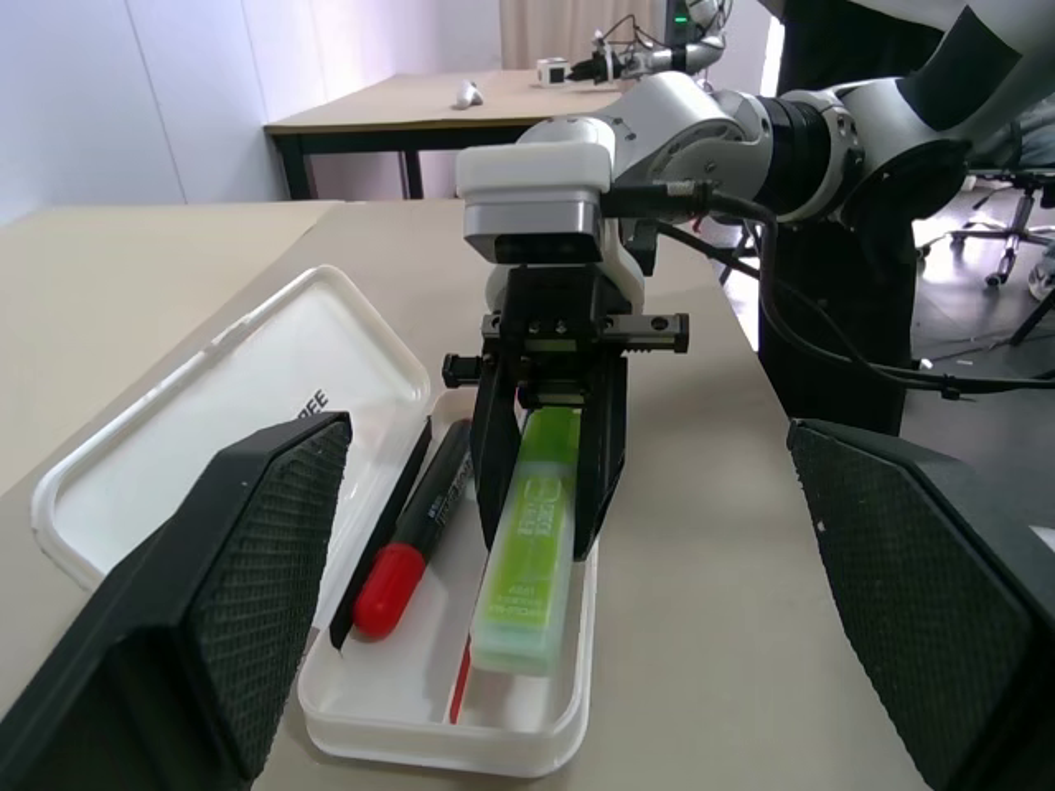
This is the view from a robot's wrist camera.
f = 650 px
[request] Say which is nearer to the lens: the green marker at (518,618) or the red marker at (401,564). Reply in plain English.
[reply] Out of the green marker at (518,618) and the red marker at (401,564), closest to the camera is the green marker.
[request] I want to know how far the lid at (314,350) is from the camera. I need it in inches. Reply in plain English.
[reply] The camera sees the lid at (314,350) at a depth of 10.8 inches.
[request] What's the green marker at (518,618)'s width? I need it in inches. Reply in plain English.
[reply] For the green marker at (518,618), the width is 1.0 inches.
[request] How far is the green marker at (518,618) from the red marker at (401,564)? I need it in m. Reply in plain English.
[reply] Taking depth into account, the green marker at (518,618) and the red marker at (401,564) are 0.076 metres apart.
